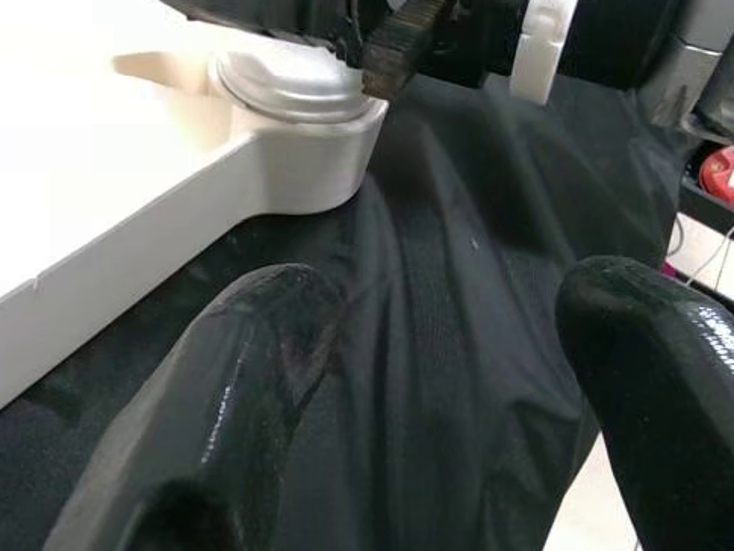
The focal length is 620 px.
Between the spot at column 259, row 430 and the corner socket located at column 298, row 93, which is at greater depth?
The corner socket located at column 298, row 93.
So how far away from us is the spot at column 609, row 420 in this picture?
8.1 cm.
I'm trying to figure out if the spot at column 491, row 370 or the spot at column 610, row 77 is closer to the camera. Which?
The spot at column 610, row 77.
